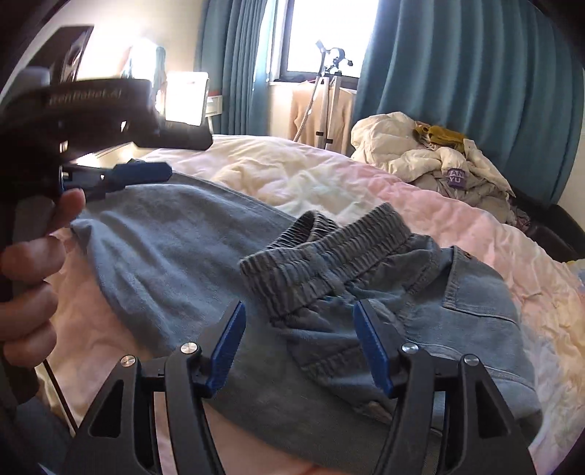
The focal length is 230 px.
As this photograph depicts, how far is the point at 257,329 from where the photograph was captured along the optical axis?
0.165 meters

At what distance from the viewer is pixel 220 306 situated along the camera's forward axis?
7.19 inches

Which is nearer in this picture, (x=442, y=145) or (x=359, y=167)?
(x=359, y=167)

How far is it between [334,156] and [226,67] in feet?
5.010

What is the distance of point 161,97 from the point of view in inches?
29.64

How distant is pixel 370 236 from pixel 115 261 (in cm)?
26.1

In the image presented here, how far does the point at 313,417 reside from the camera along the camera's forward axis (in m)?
0.116

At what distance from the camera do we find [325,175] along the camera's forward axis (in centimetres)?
41.2

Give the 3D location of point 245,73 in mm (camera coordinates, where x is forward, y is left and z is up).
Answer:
(1231, 373, 1228)

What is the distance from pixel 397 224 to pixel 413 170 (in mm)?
763

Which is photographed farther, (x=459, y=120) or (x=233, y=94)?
(x=233, y=94)

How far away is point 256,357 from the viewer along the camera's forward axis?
145 millimetres

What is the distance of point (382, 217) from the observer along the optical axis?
0.699ft

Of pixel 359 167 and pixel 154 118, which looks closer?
pixel 154 118

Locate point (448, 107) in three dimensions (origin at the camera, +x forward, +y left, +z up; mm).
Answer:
(932, -906, 828)

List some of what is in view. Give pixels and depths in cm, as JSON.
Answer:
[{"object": "blue denim jeans", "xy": [278, 292], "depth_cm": 15.5}, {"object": "back pocket", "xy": [475, 310], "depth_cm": 16.0}, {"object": "ribbed elastic waistband", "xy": [329, 252], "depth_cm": 18.3}]

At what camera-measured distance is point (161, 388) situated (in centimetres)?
5.9

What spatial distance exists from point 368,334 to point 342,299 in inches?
2.86
